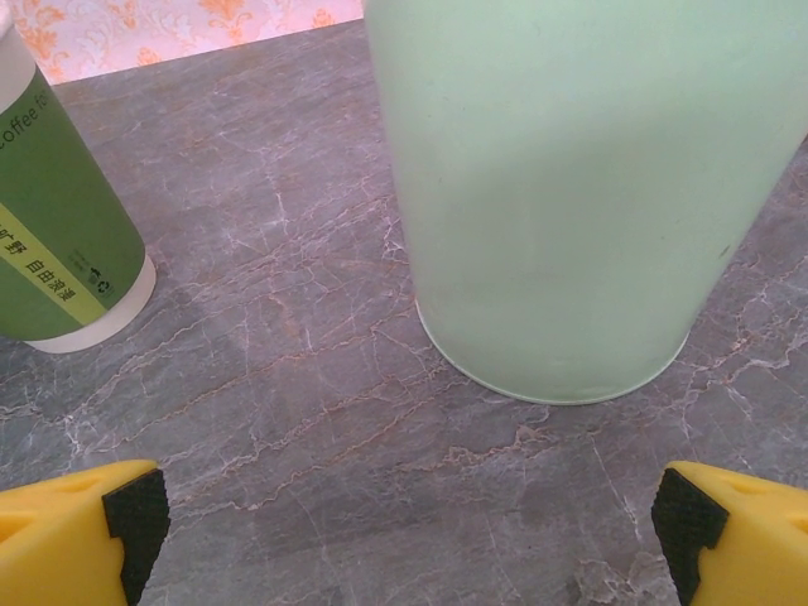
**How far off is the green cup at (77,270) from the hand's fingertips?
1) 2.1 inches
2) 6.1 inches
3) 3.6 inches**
2) 6.1 inches

